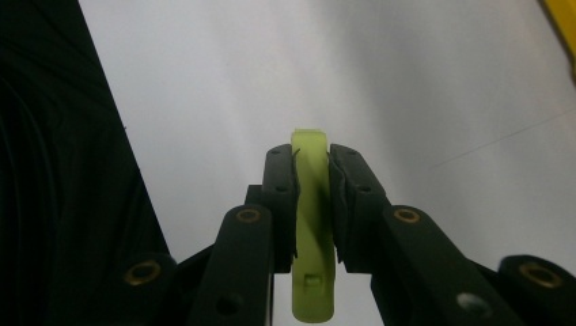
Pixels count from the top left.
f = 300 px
Is point (x=94, y=189) nearer to the camera than point (x=245, y=169), or the other way round? Point (x=245, y=169)
Is point (x=121, y=227) nearer to the camera than point (x=568, y=216), or the other way round? Point (x=568, y=216)
Is point (x=409, y=257) nearer to the camera than point (x=442, y=148), or the other way round? Point (x=409, y=257)
